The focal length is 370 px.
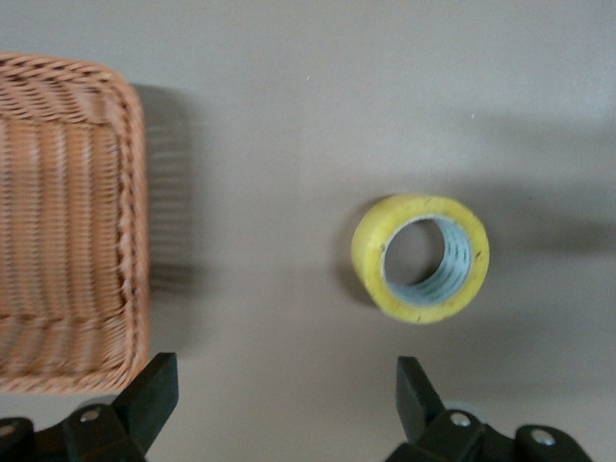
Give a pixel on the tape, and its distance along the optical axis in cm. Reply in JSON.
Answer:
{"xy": [368, 253], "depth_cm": 30.6}

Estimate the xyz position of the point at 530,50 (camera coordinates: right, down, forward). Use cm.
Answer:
(19.8, -16.7, 33.4)

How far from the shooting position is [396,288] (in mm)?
353

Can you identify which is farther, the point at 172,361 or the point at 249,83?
the point at 249,83

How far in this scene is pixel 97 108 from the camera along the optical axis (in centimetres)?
27.8

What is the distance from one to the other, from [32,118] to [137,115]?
118 mm

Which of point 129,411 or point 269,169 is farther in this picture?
point 269,169

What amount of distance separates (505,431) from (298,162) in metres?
0.367

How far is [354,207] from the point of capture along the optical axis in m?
0.348

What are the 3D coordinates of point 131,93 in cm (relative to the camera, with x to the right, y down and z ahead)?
(-12.2, -9.6, 25.1)

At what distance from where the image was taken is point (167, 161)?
31.9 cm

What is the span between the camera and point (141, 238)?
269mm

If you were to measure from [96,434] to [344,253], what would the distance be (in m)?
0.276

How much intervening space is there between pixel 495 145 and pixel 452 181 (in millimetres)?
51

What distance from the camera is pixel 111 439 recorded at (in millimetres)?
90

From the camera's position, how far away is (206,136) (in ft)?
1.050

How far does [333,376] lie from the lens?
0.379 m

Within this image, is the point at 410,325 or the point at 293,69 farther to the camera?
the point at 410,325

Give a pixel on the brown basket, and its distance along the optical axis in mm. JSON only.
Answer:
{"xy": [68, 221], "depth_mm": 319}
